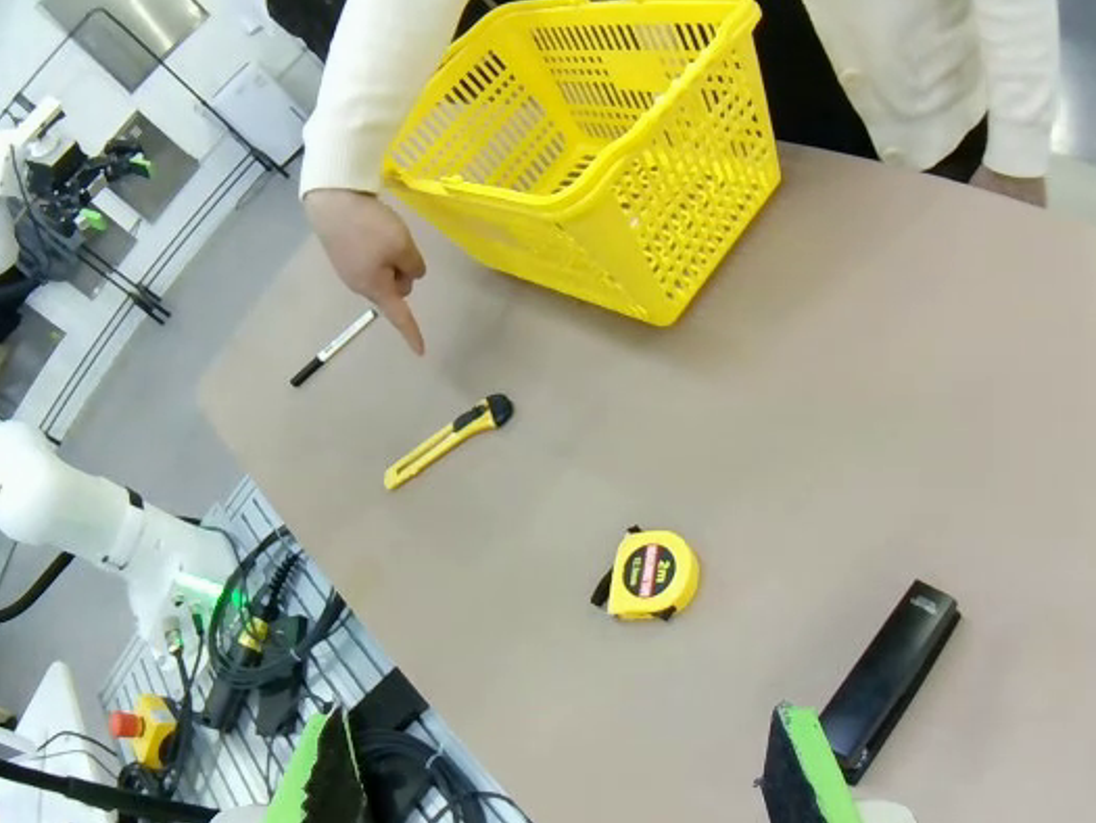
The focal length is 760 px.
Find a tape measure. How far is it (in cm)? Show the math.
Position in the image: (650, 581)
Edges: (630, 619), (676, 533)
Apparent span = √((676 - 630)² + (619 - 533)²) = 98 px
Real span ≈ 6.6 cm
Depth = focal length · real span / apparent span = 760 · 6.6 / 98 = 51.2 cm
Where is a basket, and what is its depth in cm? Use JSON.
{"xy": [596, 205], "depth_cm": 46.8}
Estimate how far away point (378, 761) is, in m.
0.740
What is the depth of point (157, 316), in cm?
390.6
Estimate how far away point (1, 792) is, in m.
1.058
